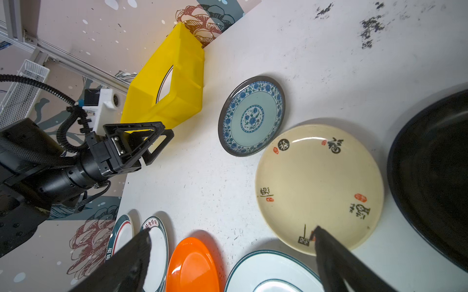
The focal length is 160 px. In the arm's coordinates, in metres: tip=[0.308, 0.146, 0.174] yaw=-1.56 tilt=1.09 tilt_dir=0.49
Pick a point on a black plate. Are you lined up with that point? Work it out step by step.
Black plate: pixel (428, 156)
Going straight down, the gripper lands at: (316, 229)
Error right in the picture ≈ 0.116 m
Error up in the picture ≈ 0.058 m
Picture right, in the arm's axes = (cos(yaw), sin(yaw)) = (cos(-1.56), sin(-1.56)) = (0.011, -1.000)
Picture up, in the arm's axes = (-sin(yaw), cos(yaw)) = (1.000, 0.011)
Move = error right × picture right + error up × picture up = 0.116 × (0.011, -1.000) + 0.058 × (1.000, 0.011) = (0.059, -0.115) m
New position = tip + move = (0.308, 0.146) + (0.059, -0.115) = (0.367, 0.031) m
Length of the move = √(0.059² + (-0.115)²) = 0.129 m
Lined up (within 0.02 m)? 0.129 ≥ 0.02, so no
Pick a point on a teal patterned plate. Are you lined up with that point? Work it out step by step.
Teal patterned plate: pixel (252, 113)
Going straight down, the gripper lands at: (316, 229)
Error right in the picture ≈ -0.075 m
Error up in the picture ≈ 0.192 m
Picture right, in the arm's axes = (cos(yaw), sin(yaw)) = (cos(-1.56), sin(-1.56)) = (0.011, -1.000)
Picture up, in the arm's axes = (-sin(yaw), cos(yaw)) = (1.000, 0.011)
Move = error right × picture right + error up × picture up = -0.075 × (0.011, -1.000) + 0.192 × (1.000, 0.011) = (0.191, 0.077) m
New position = tip + move = (0.308, 0.146) + (0.191, 0.077) = (0.499, 0.223) m
Length of the move = √(0.191² + 0.077²) = 0.206 m
Lined up (within 0.02 m)? 0.206 ≥ 0.02, so no
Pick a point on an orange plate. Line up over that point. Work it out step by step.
Orange plate: pixel (192, 273)
Going straight down, the gripper lands at: (316, 229)
Error right in the picture ≈ -0.236 m
Error up in the picture ≈ -0.071 m
Picture right, in the arm's axes = (cos(yaw), sin(yaw)) = (cos(-1.56), sin(-1.56)) = (0.011, -1.000)
Picture up, in the arm's axes = (-sin(yaw), cos(yaw)) = (1.000, 0.011)
Move = error right × picture right + error up × picture up = -0.236 × (0.011, -1.000) + (-0.071) × (1.000, 0.011) = (-0.074, 0.235) m
New position = tip + move = (0.308, 0.146) + (-0.074, 0.235) = (0.234, 0.381) m
Length of the move = √((-0.074)² + 0.235²) = 0.246 m
Already lined up (within 0.02 m)? 0.246 ≥ 0.02, so no
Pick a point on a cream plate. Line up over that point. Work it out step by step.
Cream plate: pixel (319, 185)
Going straight down, the gripper lands at: (316, 229)
Error right in the picture ≈ 0.015 m
Error up in the picture ≈ 0.049 m
Picture right, in the arm's axes = (cos(yaw), sin(yaw)) = (cos(-1.56), sin(-1.56)) = (0.011, -1.000)
Picture up, in the arm's axes = (-sin(yaw), cos(yaw)) = (1.000, 0.011)
Move = error right × picture right + error up × picture up = 0.015 × (0.011, -1.000) + 0.049 × (1.000, 0.011) = (0.049, -0.014) m
New position = tip + move = (0.308, 0.146) + (0.049, -0.014) = (0.357, 0.132) m
Length of the move = √(0.049² + (-0.014)²) = 0.051 m
Already lined up (within 0.02 m)? 0.051 ≥ 0.02, so no
